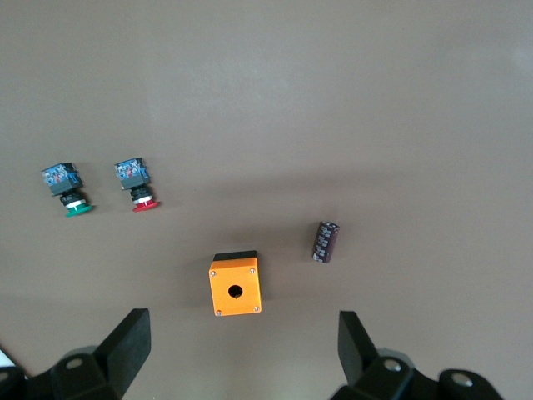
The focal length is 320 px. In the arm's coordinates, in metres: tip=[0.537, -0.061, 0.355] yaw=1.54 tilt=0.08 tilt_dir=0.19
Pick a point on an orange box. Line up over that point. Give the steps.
Orange box: pixel (234, 271)
Where the gripper would land: (255, 195)
Error right in the picture ~ -0.033 m
Error up in the picture ~ -0.104 m
Picture right, in the arm's axes = (cos(yaw), sin(yaw)) = (cos(1.54), sin(1.54)) = (0.031, 1.000)
Picture up, in the arm's axes = (-sin(yaw), cos(yaw)) = (-1.000, 0.031)
Move = error right * picture right + error up * picture up = -0.033 * (0.031, 1.000) + (-0.104) * (-1.000, 0.031) = (0.103, -0.036) m
New position = tip + move = (0.537, -0.061) + (0.103, -0.036) = (0.640, -0.097) m
Length of the move = sqrt(0.103**2 + (-0.036)**2) = 0.109 m
Lined up before moving (within 0.02 m)? 0.109 >= 0.02, so no
